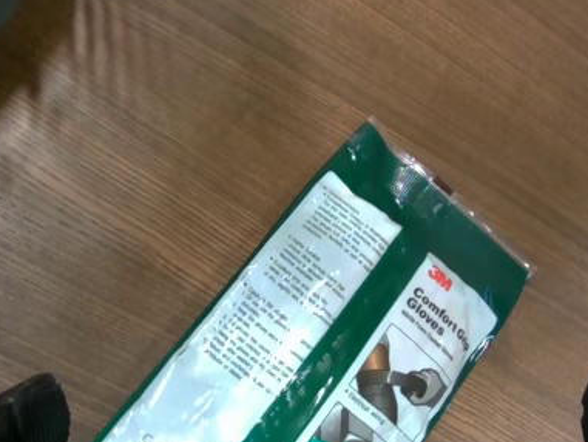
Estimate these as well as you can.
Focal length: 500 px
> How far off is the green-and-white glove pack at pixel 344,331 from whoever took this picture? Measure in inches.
10 inches
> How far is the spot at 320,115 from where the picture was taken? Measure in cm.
29 centimeters
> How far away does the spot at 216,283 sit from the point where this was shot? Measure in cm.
26 centimeters
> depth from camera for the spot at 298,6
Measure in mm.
305 millimeters
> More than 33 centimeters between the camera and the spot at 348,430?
no
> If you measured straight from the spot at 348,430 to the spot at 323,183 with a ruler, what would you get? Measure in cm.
13 centimeters
